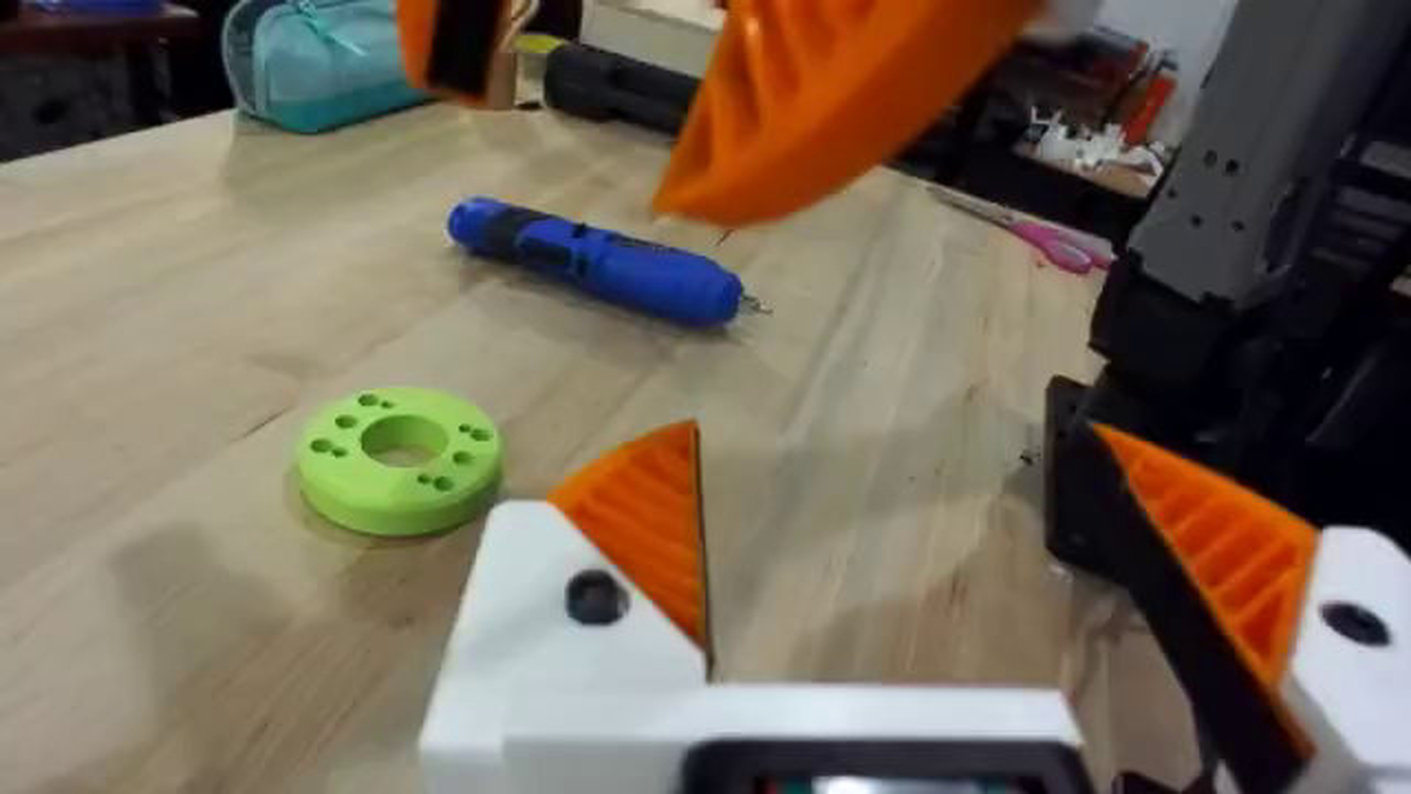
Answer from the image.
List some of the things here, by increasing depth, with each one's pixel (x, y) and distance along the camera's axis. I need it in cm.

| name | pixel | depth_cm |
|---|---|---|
| green plastic ring | [375, 462] | 35.9 |
| blue electric screwdriver | [677, 285] | 53.1 |
| teal pencil case | [292, 65] | 64.6 |
| pink scissors | [1063, 250] | 83.3 |

